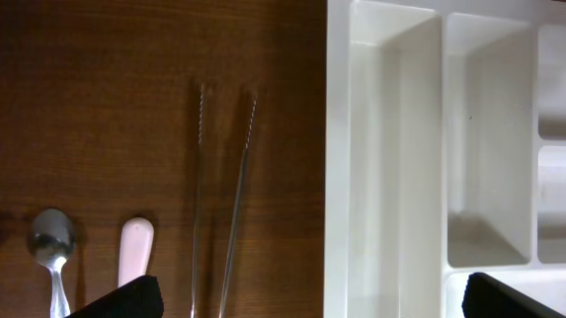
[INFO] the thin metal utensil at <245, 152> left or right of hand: Left.
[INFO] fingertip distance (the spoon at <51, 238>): 233 mm.
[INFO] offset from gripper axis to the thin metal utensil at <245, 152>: Left by 56 mm, down by 23 mm.
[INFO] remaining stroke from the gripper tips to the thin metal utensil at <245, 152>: 173 mm.
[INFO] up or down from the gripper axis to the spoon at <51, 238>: Down.
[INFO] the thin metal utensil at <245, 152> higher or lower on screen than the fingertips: Higher.
